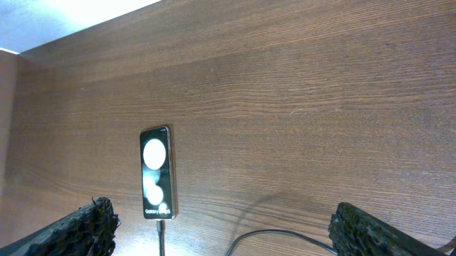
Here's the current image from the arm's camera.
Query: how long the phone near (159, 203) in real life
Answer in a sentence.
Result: In real life, the phone near (159, 203) is about 0.165 meters long.
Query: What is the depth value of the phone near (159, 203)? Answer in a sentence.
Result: The z-distance from the camera to the phone near (159, 203) is 0.412 meters.
